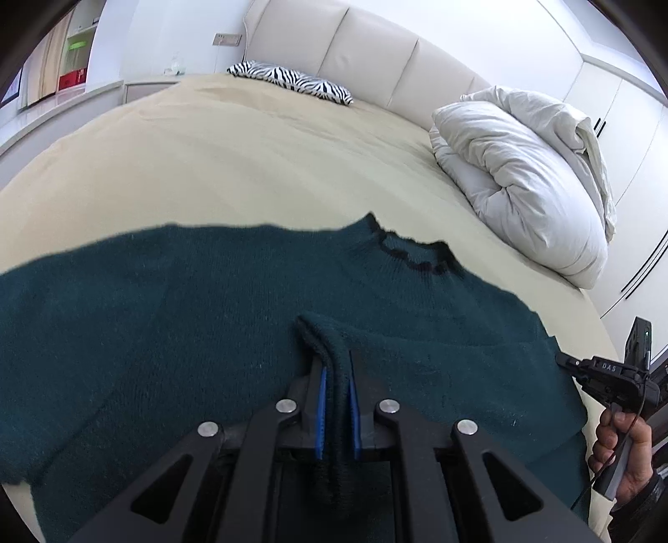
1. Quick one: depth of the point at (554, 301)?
about 38.4 centimetres
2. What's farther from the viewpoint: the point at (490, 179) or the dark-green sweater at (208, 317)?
the point at (490, 179)
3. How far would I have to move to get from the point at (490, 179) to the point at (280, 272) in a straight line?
about 61.0 centimetres
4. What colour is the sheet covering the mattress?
Pale yellow or cream
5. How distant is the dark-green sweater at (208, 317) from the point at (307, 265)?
about 7.7 centimetres
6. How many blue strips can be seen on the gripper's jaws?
There are two blue strips, one on each jaw.
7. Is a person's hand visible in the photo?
Yes, a hand is visible at the right side of the photo.
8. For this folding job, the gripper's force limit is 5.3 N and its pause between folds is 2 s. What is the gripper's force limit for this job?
The gripper's force limit is 5.3 N.
